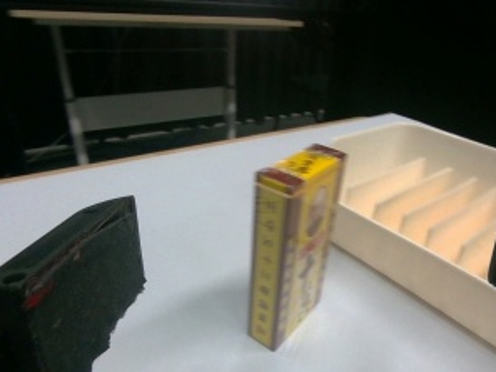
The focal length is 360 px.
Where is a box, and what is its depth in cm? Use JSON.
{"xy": [298, 186], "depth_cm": 17.8}
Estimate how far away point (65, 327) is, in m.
0.07
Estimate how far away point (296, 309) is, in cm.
23.7
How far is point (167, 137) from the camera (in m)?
2.29
